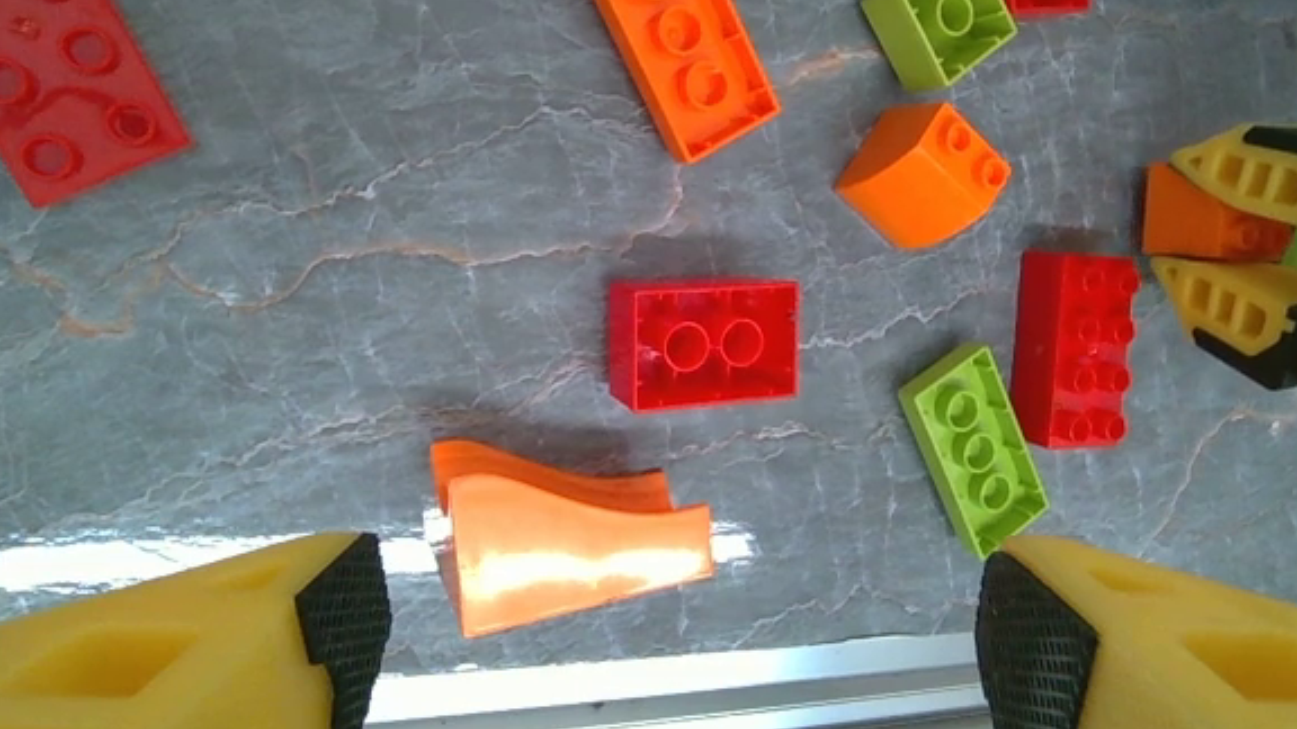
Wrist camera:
1. With the gripper at the image centre, which of its sides is more likely to bump the lime brick at column 940, row 16, right or left? Answer in JSON.
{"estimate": "right"}
2. If the aim is to nudge the olive green lego at column 955, row 403 so it ends up further from the red block at column 710, row 338, should the gripper contact the olive green lego at column 955, row 403 on its left or right side from the camera's perspective? Answer in JSON.
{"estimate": "left"}
3. To increase the gap between the red block at column 710, row 338 and the olive green lego at column 955, row 403 by moving only the red block at column 710, row 338, do I sweep it right or left in the image? Answer in JSON.
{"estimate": "left"}
4. Would the lime brick at column 940, row 16 have to move rightward in the picture to reach its centre? Answer in JSON.
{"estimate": "no"}
5. If paint floods the photo upward from the bottom, does the lime brick at column 940, row 16 stay clear of it longer than the olive green lego at column 955, row 403? Answer in JSON.
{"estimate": "yes"}
